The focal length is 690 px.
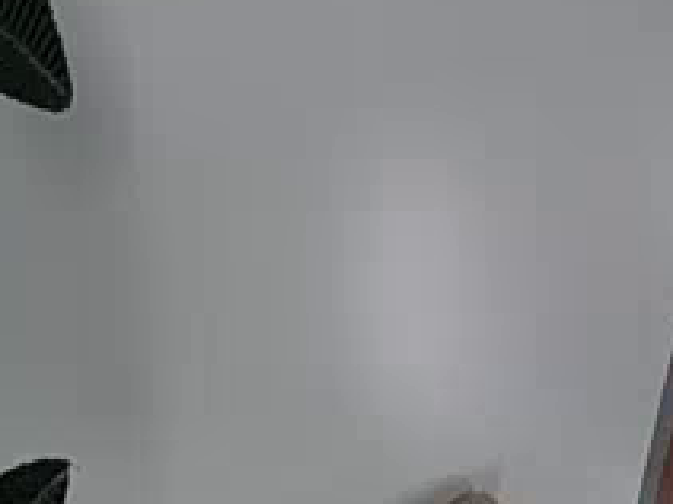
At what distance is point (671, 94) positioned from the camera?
1.313 feet

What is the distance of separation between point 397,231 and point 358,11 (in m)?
0.100

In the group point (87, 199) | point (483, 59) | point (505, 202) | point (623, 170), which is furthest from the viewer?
point (623, 170)

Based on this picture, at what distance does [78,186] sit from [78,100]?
29 millimetres

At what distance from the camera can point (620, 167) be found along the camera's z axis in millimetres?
398

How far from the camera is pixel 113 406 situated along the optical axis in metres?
0.276

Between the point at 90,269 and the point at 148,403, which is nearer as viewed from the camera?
the point at 90,269

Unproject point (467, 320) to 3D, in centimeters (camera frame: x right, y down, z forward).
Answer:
(7.1, 3.8, 37.3)

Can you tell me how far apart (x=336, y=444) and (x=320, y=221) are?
0.409 ft

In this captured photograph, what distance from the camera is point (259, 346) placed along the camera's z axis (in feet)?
1.002

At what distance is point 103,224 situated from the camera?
0.819ft

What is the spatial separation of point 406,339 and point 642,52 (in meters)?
0.201

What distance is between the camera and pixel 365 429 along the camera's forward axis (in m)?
0.360

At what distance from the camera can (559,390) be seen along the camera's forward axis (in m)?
0.446

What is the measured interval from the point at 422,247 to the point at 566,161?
100mm

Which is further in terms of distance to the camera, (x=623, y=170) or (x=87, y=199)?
(x=623, y=170)

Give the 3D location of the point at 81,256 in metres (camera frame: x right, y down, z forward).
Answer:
(-0.092, 0.002, 0.249)

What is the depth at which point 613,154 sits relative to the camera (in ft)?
1.280

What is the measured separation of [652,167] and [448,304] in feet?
0.529

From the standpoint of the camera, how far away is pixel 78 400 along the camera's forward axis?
26.7 cm

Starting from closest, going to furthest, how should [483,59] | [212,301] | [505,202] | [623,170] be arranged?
[212,301]
[483,59]
[505,202]
[623,170]

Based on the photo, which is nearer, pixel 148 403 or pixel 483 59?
pixel 148 403

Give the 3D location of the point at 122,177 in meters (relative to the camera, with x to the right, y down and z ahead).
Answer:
(-0.076, -0.026, 0.248)
